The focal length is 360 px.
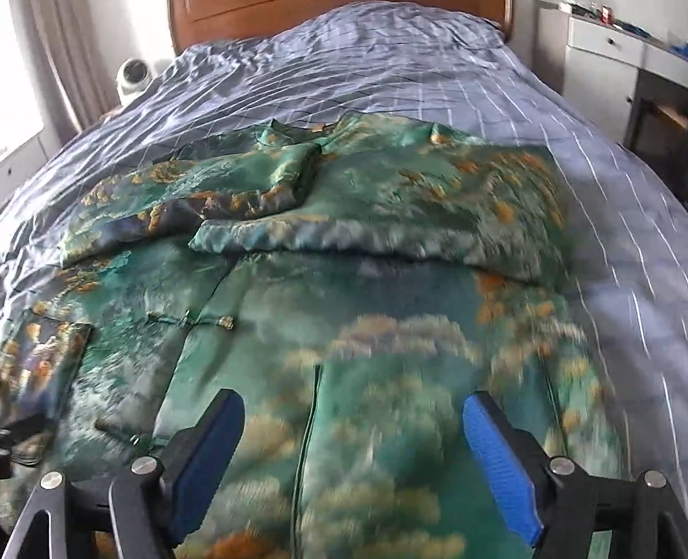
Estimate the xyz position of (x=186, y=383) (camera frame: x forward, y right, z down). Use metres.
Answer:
(0.202, -0.100, 0.065)

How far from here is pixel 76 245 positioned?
0.322m

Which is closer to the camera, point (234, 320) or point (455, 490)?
point (455, 490)

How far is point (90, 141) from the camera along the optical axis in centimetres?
79.7

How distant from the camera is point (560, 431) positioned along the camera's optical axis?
0.493 feet

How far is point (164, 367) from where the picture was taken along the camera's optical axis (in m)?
0.215

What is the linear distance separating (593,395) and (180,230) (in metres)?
0.372

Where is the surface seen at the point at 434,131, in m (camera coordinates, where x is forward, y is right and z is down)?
(0.411, 0.113, -0.188)

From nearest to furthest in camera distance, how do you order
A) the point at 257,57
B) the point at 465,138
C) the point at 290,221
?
the point at 290,221 < the point at 465,138 < the point at 257,57

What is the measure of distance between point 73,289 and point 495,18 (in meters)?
1.902

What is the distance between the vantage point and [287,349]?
0.691ft

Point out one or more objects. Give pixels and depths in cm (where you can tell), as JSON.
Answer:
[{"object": "blue-grey checked cover", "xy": [371, 71], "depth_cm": 87.2}, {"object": "white desk", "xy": [619, 53]}]

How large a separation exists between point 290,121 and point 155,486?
24.93 inches

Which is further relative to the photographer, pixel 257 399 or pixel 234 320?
pixel 234 320

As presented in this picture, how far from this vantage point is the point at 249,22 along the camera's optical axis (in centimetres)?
141.8

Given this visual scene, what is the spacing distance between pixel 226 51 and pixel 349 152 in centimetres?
140.1

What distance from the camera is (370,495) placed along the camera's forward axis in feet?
0.465

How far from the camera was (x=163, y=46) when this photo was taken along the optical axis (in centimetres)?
163.6
